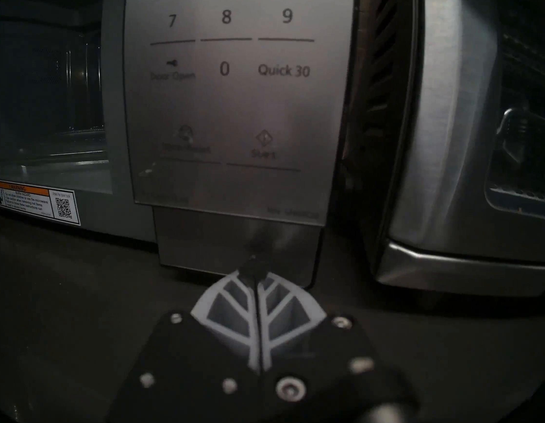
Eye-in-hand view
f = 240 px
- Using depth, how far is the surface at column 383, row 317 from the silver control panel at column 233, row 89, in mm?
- 135 mm.
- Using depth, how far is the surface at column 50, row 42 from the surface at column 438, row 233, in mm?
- 610 mm.
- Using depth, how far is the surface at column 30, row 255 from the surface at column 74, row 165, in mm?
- 85 mm.
